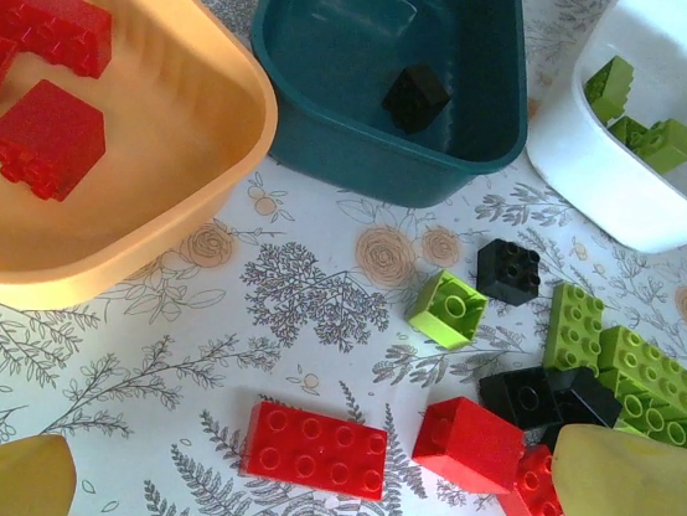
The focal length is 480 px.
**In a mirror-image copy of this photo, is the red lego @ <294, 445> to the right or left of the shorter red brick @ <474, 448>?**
right

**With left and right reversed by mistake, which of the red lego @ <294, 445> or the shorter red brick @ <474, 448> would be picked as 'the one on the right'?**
the red lego

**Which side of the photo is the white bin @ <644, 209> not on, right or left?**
left

